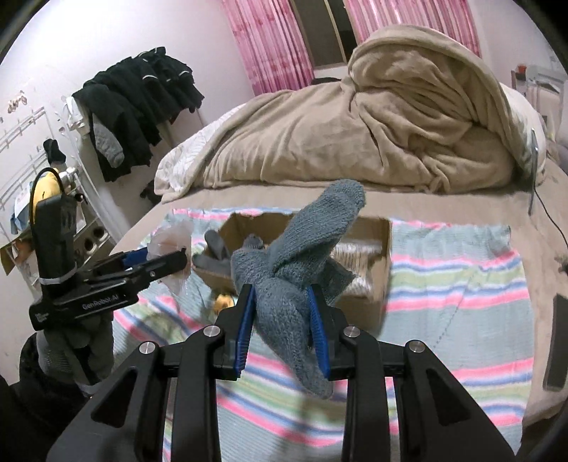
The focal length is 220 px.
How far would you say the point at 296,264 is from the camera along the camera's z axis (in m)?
0.115

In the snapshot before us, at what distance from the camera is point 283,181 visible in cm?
59.0

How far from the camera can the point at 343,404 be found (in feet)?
0.559

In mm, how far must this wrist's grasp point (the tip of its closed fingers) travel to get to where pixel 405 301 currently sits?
181

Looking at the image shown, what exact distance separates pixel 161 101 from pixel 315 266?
6.065 ft

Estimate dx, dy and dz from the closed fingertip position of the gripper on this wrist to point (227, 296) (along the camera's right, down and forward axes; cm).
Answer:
(-7.5, 5.0, 15.8)

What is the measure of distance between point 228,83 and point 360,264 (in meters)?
2.924

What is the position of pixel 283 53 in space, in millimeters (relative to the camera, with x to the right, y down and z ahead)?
(40, -2305, 2115)

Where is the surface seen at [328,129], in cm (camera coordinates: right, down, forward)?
(11.5, -24.6, 47.2)

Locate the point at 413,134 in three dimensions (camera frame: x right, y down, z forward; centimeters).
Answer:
(29.1, -21.5, 38.0)

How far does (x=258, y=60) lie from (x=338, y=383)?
327.5 centimetres

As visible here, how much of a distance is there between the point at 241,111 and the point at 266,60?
241.5 cm

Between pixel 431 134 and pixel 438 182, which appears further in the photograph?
pixel 438 182

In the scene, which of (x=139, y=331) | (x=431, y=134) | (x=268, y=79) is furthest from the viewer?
(x=268, y=79)

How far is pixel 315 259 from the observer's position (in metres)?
0.115

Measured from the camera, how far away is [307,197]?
0.517 metres

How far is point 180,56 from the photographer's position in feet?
5.133

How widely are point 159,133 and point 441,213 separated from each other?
1.944 metres

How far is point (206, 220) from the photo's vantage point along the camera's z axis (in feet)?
1.652

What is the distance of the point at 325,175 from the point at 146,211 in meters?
1.785

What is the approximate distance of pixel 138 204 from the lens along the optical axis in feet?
5.338

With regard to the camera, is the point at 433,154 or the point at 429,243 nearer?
the point at 429,243

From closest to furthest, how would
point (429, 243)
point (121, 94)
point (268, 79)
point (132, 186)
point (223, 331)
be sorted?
point (223, 331)
point (429, 243)
point (121, 94)
point (132, 186)
point (268, 79)

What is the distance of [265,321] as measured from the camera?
0.325 ft

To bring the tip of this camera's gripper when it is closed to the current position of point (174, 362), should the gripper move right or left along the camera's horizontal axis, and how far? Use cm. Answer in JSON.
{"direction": "left", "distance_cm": 3.9}

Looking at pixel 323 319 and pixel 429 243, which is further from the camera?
pixel 429 243

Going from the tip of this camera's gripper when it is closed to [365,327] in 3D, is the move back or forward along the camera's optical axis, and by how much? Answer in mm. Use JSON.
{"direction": "forward", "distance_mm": 88}
